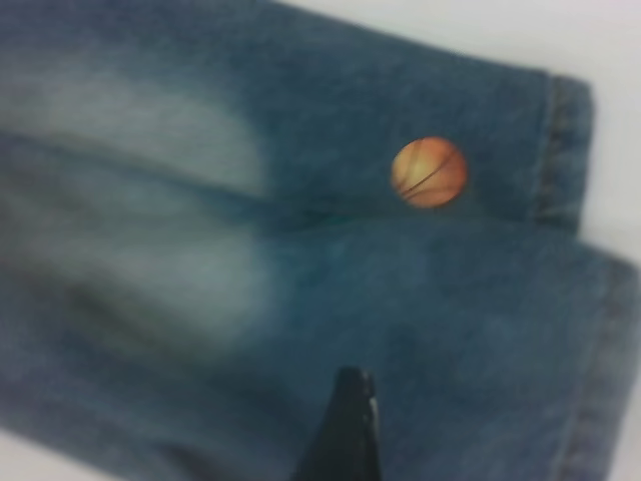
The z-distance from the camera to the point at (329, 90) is 11.7 inches.
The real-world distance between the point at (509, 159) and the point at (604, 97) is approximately 2.0 inches.
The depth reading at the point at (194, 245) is 11.2 inches.
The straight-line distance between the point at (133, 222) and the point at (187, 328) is 2.3 inches.
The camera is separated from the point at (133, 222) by 11.5 inches.
